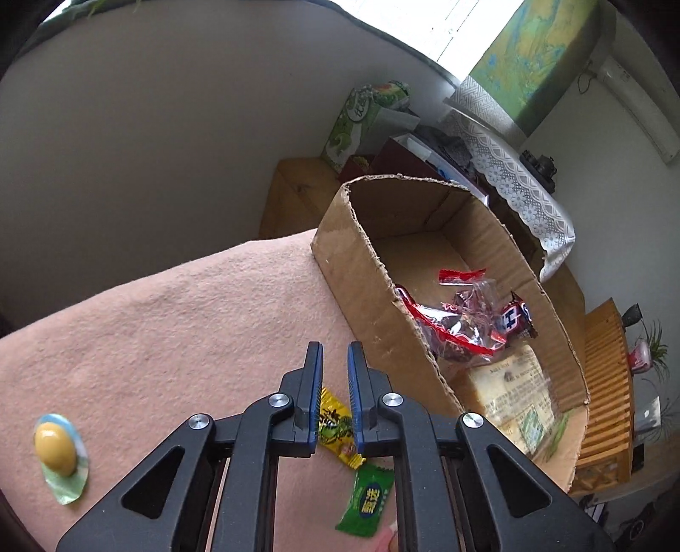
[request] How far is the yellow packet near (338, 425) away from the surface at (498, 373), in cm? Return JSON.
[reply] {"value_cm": 10.9}
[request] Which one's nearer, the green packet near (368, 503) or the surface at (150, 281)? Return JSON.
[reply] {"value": "green packet near (368, 503)"}
